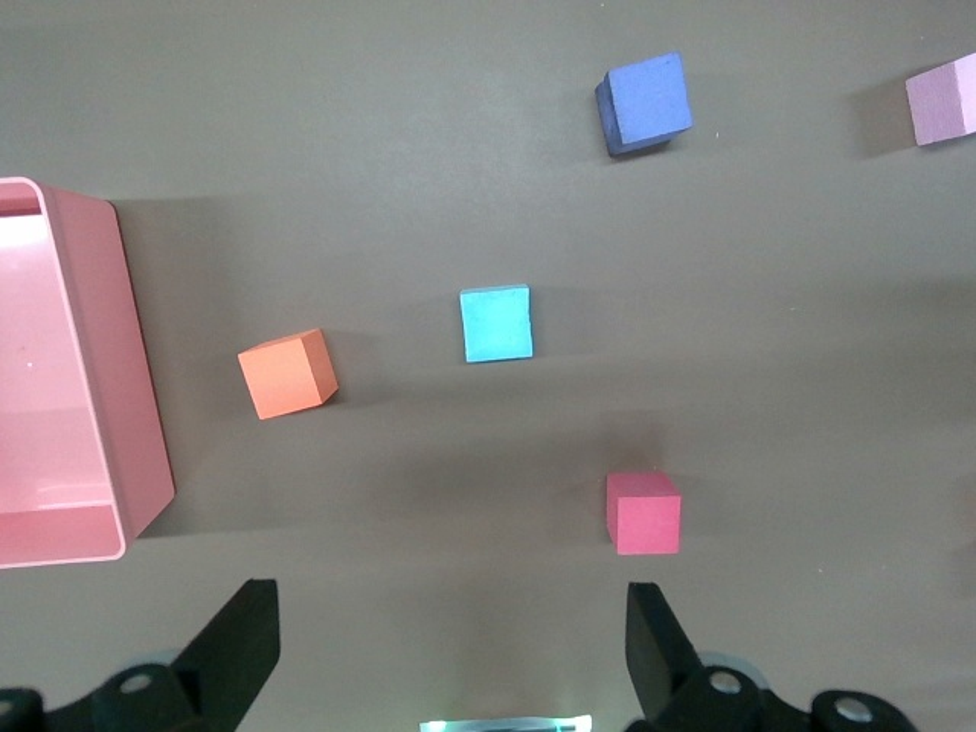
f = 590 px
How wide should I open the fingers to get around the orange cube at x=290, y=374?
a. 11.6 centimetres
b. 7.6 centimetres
b.
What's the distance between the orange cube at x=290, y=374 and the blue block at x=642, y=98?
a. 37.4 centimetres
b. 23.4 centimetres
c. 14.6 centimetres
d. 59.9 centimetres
a.
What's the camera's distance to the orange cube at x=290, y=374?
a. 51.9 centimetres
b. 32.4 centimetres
a.
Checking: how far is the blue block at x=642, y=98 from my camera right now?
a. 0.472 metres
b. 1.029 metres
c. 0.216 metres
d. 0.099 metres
a.
